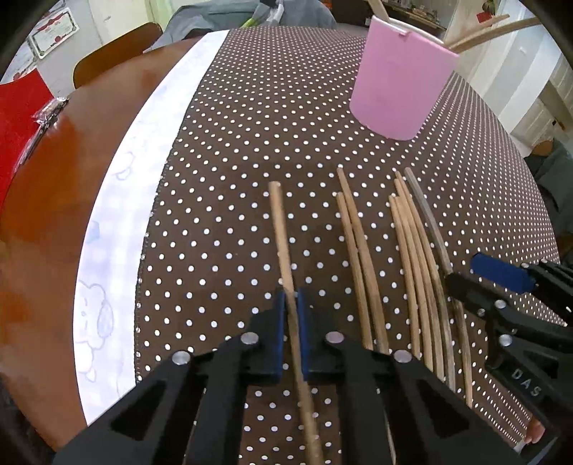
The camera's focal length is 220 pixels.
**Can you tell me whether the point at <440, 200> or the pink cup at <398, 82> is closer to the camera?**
The pink cup at <398, 82>.

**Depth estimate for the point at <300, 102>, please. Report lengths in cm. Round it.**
19 centimetres.

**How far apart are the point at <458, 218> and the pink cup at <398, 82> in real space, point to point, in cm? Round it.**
12 centimetres.

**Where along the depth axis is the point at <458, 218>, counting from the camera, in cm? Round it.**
15 centimetres.

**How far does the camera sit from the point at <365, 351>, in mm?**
70 millimetres.

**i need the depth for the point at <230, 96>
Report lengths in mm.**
193 millimetres.

